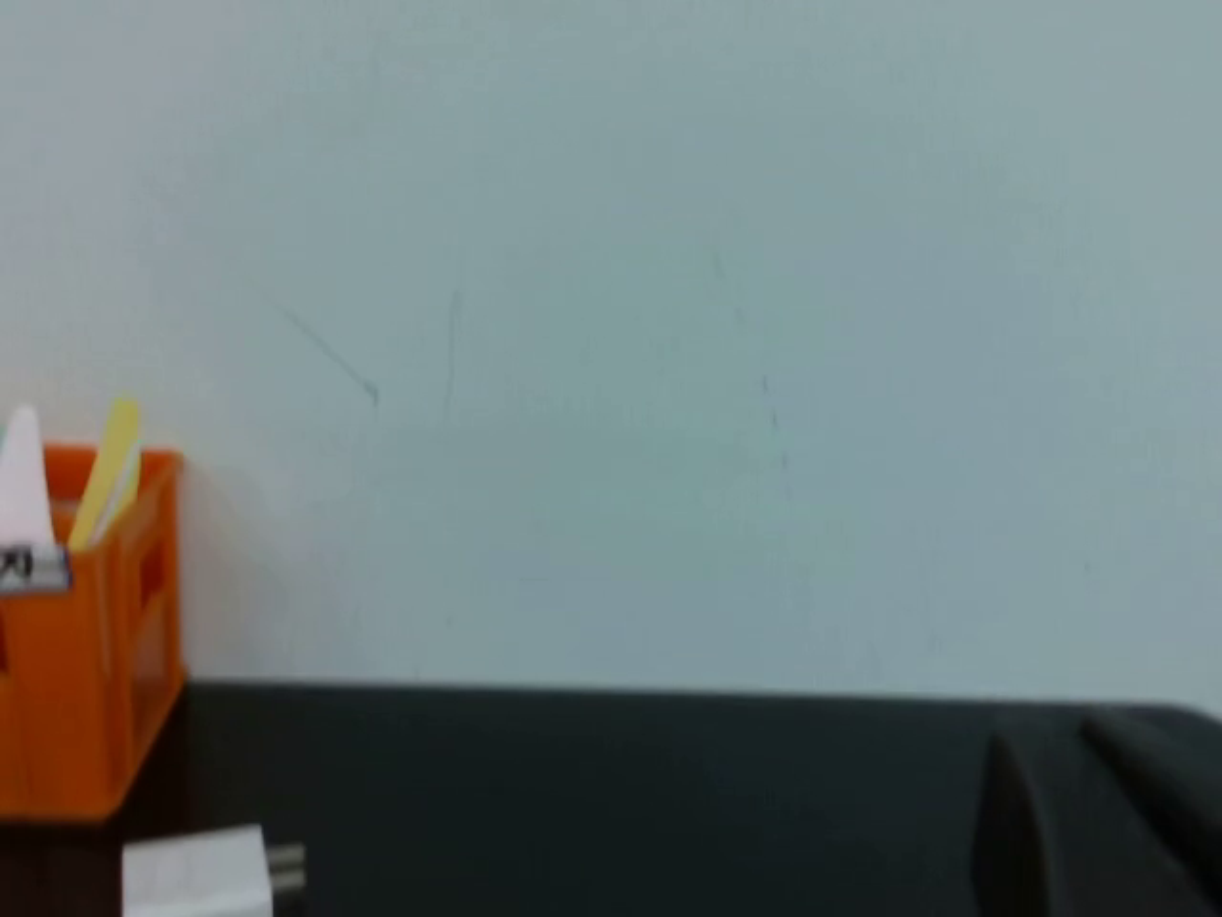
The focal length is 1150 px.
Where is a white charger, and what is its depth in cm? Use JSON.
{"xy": [201, 874], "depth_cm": 45.1}
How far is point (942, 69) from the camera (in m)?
0.576
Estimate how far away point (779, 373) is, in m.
0.619
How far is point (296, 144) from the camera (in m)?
0.563
